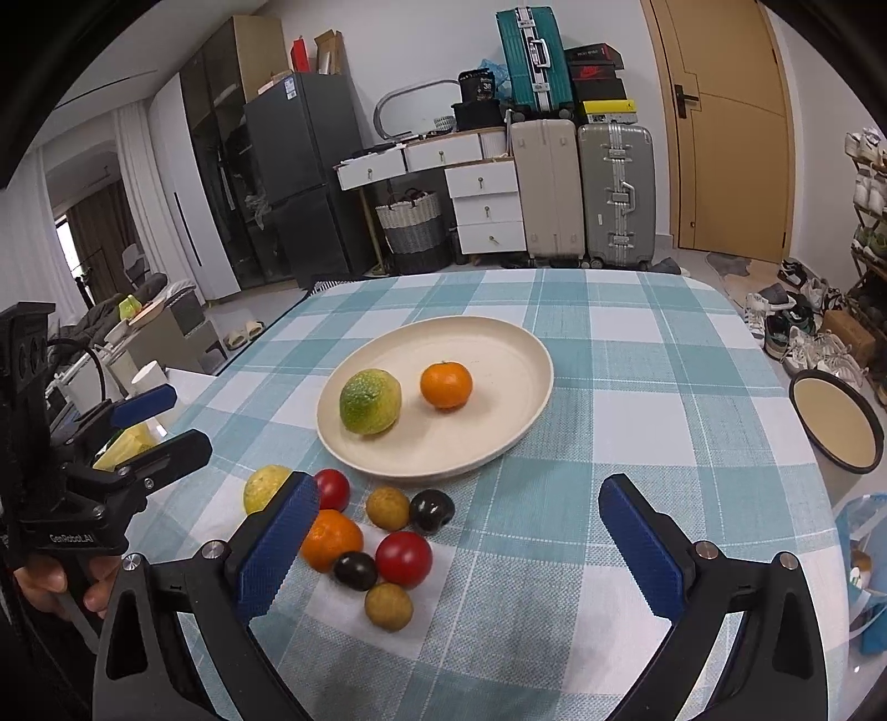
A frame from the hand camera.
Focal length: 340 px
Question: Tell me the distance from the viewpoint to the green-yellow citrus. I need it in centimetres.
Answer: 24.4 centimetres.

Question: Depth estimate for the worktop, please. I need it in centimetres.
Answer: 26.0 centimetres.

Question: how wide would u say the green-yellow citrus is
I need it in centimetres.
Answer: 4.9 centimetres.

